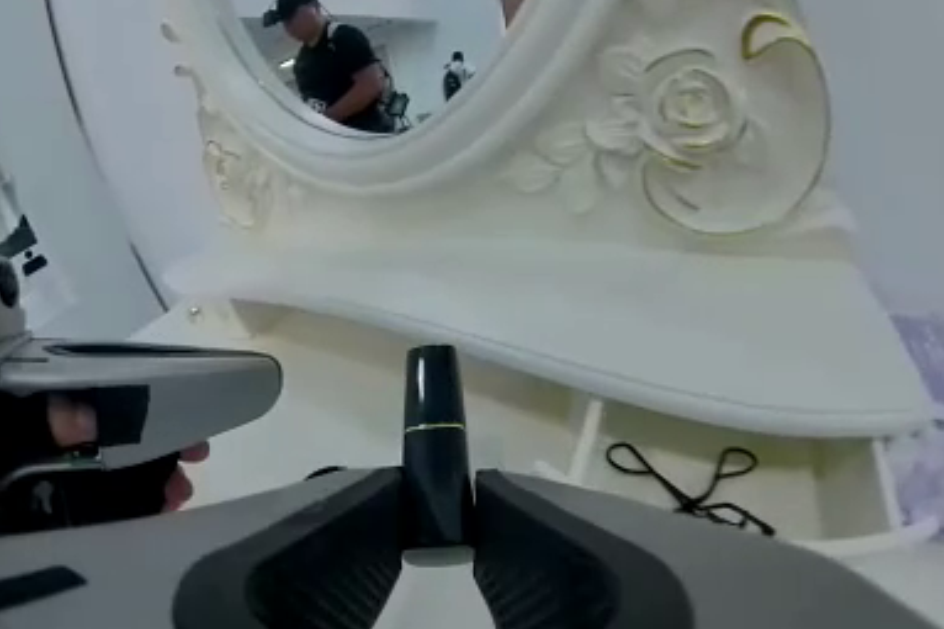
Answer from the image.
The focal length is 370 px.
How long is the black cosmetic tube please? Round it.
7 cm
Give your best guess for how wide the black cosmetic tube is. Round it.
2 cm
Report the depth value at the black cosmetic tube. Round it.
12 cm
